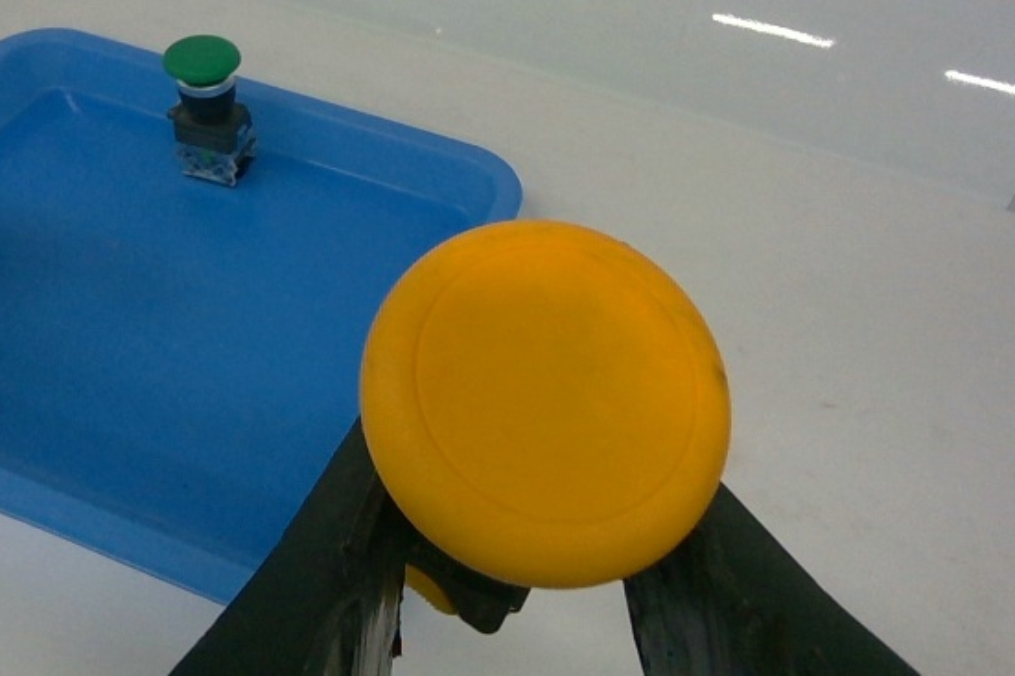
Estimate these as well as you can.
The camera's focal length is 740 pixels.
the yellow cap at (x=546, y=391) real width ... 1.4 inches
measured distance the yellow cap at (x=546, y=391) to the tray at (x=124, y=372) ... 11.9 inches
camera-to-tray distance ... 13.0 inches
